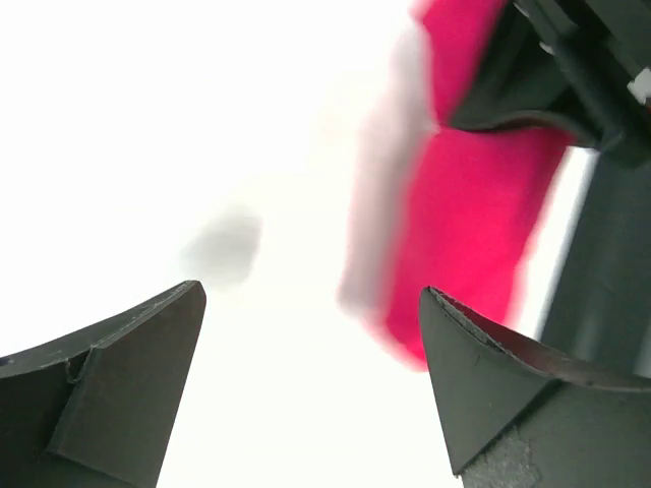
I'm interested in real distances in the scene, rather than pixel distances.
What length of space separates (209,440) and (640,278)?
41.6cm

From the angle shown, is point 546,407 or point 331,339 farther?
point 331,339

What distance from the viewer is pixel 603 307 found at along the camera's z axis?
1.224 feet

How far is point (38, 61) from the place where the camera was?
0.775 ft

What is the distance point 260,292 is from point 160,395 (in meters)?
0.170

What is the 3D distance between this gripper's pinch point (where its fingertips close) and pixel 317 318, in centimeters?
15.1

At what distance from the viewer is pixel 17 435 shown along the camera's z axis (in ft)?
0.204

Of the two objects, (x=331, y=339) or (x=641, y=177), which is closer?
(x=331, y=339)

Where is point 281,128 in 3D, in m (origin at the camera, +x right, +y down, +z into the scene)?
(-0.029, -0.084, 0.278)

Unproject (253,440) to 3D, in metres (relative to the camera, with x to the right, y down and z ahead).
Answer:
(-0.051, 0.140, 0.291)

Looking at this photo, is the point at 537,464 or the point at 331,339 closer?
the point at 537,464

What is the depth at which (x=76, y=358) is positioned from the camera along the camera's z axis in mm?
79

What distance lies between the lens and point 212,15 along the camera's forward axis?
260 millimetres

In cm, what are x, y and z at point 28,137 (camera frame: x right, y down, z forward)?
(-17.7, -6.7, 23.8)

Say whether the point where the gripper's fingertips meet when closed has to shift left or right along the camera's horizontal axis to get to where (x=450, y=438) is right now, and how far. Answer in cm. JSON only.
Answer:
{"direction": "right", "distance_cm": 4.1}

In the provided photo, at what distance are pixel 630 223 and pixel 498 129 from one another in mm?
266

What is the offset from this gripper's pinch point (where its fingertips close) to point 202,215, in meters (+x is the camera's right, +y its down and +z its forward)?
(-0.076, -0.040, 0.119)

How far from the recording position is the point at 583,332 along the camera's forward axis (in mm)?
369

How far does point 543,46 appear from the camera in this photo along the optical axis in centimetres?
16.6

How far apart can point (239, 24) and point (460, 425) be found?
27.0 cm

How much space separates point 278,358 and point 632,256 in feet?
1.139

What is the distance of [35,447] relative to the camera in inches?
2.61

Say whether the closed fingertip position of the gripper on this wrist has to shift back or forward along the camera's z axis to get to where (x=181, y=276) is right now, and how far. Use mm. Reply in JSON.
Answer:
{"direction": "forward", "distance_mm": 119}

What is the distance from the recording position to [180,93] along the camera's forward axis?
25.9 cm

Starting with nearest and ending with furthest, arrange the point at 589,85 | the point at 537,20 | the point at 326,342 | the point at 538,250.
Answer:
the point at 589,85
the point at 537,20
the point at 326,342
the point at 538,250

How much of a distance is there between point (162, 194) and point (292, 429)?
0.634ft

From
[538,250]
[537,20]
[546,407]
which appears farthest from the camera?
[538,250]
